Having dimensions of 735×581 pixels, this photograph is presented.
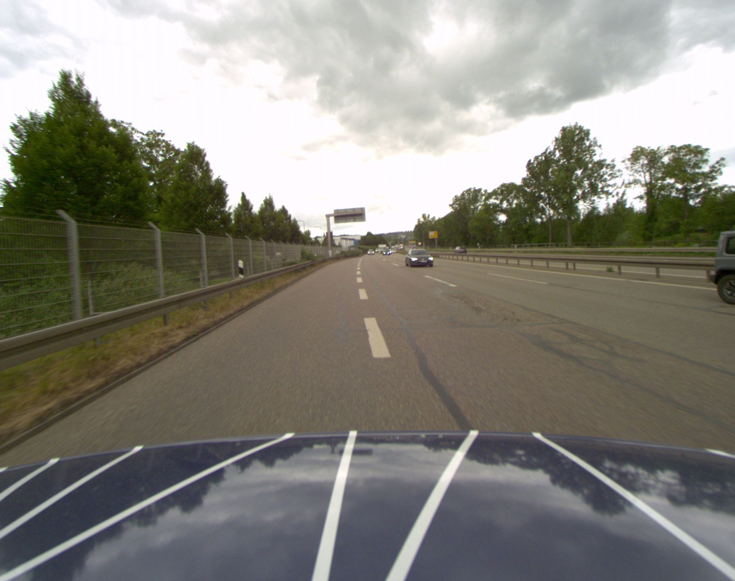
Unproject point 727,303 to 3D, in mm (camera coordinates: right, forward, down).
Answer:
(8597, 9013, 277)

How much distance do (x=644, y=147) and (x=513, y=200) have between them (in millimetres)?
36442

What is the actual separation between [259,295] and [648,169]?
49.2 metres

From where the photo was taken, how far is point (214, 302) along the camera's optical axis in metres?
10.5

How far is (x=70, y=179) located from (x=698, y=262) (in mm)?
15888

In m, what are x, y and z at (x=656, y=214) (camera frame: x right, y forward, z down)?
(33.87, 42.85, -9.12)

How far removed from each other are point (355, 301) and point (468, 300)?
3407mm

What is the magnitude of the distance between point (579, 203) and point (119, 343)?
68079 millimetres

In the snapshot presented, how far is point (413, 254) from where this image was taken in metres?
29.7

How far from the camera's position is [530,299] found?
34.1ft

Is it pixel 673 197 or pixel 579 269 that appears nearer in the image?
pixel 579 269

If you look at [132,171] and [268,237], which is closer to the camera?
[132,171]

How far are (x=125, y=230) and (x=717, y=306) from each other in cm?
1500

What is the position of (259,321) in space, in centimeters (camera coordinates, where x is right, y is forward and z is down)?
(-266, 870, 73)

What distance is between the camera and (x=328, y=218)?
5009 cm

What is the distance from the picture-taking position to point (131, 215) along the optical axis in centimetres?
938

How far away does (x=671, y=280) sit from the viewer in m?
9.96

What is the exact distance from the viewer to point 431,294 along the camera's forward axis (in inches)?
475

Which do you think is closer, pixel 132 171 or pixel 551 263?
pixel 132 171

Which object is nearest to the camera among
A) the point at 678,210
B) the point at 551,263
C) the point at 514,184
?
the point at 551,263

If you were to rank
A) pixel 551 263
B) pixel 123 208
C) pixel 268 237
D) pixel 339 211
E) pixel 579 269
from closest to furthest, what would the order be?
pixel 123 208
pixel 579 269
pixel 551 263
pixel 268 237
pixel 339 211

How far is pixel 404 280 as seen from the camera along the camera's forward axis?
17150 millimetres

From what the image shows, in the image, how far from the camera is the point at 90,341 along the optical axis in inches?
186
